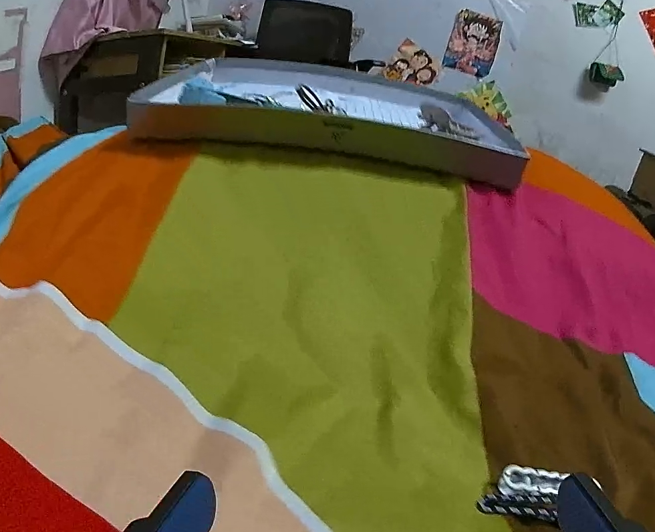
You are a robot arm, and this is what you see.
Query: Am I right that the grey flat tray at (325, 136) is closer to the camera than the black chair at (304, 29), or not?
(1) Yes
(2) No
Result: 1
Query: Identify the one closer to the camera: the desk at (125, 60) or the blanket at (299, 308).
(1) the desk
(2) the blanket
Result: 2
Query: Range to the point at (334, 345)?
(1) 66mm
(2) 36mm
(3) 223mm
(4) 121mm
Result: 3
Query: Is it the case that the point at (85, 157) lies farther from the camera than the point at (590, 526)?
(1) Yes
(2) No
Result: 1
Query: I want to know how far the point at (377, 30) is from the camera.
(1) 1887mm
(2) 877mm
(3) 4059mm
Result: 1
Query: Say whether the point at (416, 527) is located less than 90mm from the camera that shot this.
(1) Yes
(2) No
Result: 2
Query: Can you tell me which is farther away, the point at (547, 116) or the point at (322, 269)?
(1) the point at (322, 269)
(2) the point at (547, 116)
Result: 2
